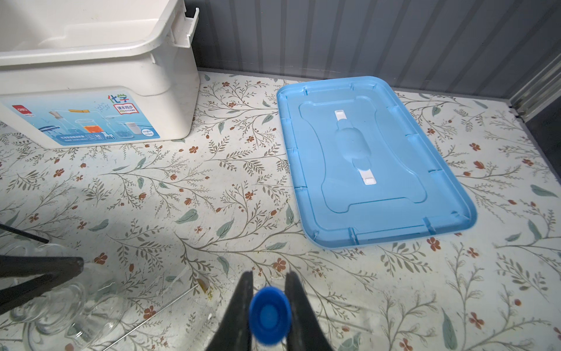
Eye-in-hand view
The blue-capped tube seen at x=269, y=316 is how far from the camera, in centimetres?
Around 7 cm.

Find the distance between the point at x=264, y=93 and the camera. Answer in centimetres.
Around 45 cm.

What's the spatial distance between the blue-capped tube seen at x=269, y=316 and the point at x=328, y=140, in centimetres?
Around 33 cm.

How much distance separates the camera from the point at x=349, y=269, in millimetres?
Around 250 mm.

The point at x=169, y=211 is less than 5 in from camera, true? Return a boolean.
False

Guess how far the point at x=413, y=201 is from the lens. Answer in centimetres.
Around 29 cm.

